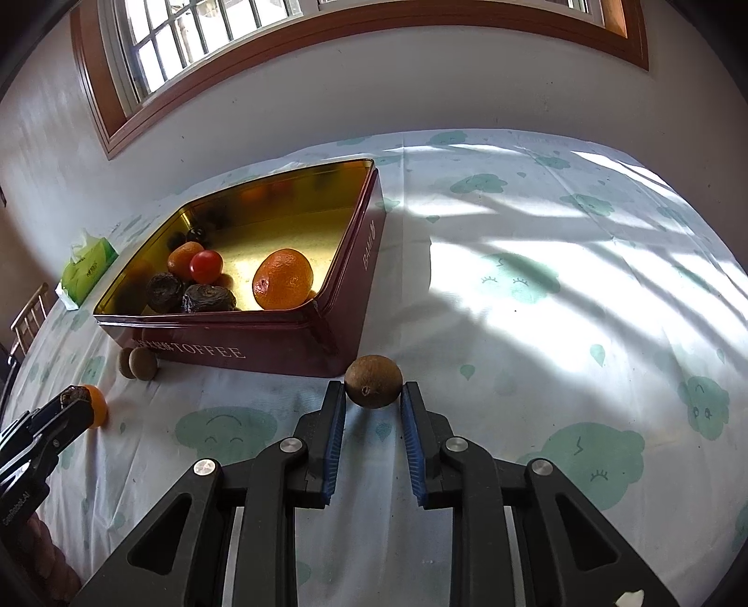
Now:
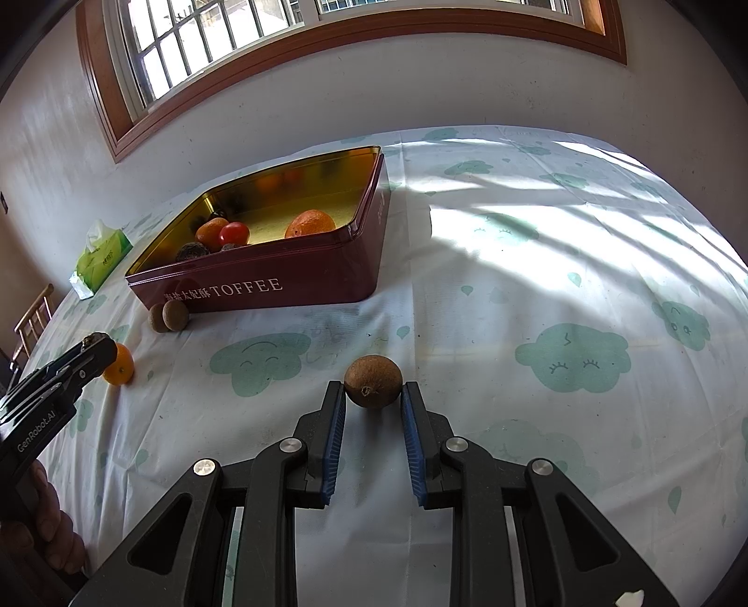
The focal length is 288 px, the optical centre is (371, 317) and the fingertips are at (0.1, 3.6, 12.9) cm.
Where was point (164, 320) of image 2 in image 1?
[130, 370]
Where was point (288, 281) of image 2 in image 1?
[252, 351]
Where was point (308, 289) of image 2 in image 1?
[275, 362]
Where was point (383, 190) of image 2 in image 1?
[376, 214]
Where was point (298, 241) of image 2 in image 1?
[259, 314]
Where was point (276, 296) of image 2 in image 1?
[242, 362]
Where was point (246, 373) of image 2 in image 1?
[210, 452]
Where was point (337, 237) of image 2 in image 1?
[303, 314]
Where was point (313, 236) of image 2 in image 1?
[275, 311]
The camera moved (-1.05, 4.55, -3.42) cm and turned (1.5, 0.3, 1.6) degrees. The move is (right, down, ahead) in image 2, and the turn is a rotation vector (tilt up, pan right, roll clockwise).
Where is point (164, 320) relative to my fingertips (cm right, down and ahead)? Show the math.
In image 1: (130, 370)
Lens distortion: too large to triangulate
Depth by eye ≈ 19.2 cm
Right of the camera ≈ -17.1 cm
Down from the camera ≈ 0.2 cm
Offset = (right, down, depth) − fingertips = (-17.1, 0.2, 19.2) − (0.1, 3.6, 12.9) = (-17.2, -3.4, 6.3) cm
Would closing now pinch that exact spot? no
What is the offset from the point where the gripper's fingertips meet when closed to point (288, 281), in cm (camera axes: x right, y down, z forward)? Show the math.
In image 1: (252, 351)
Lens distortion: small
Without the rotation = (252, 351) rotated by (-1.5, -0.3, -1.6) degrees = (251, 362)
Parallax in y = 362 − 281 = 81 px
Pixels from centre = 362 − 317 = 45 px
Depth = (focal length × move down − pixels from centre × move ahead) ÷ parallax = (288 × 4.55 − 45 × (-3.42)) ÷ 81 = (1310.4 − (-153.9)) ÷ 81 = 1464.3 ÷ 81 = 18.1 cm
Right of the camera ≈ -5.4 cm
Down from the camera ≈ -2.4 cm
Offset = (right, down, depth) − fingertips = (-5.4, -2.4, 18.1) − (0.1, 3.6, 12.9) = (-5.5, -6.0, 5.2) cm
Would closing now pinch that exact spot? no
